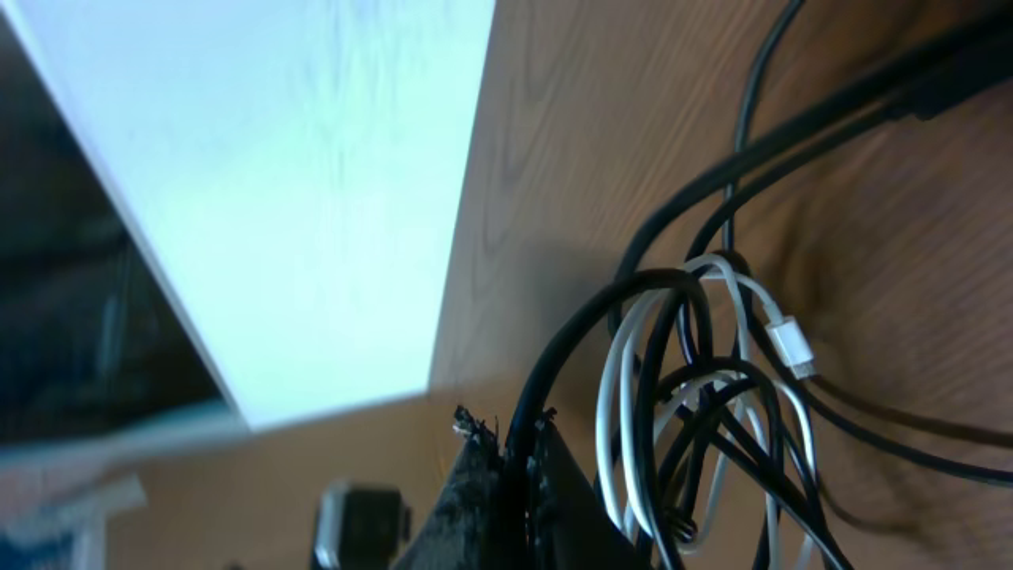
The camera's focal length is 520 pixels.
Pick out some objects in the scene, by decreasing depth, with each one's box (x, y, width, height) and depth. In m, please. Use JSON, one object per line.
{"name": "black plastic object", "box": [310, 481, 100, 89], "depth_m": 0.291}
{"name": "black cable", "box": [722, 0, 82, 250], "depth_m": 0.215}
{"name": "black cable", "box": [749, 317, 264, 171], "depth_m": 0.166}
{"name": "black plastic object", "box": [904, 30, 109, 90], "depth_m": 0.146}

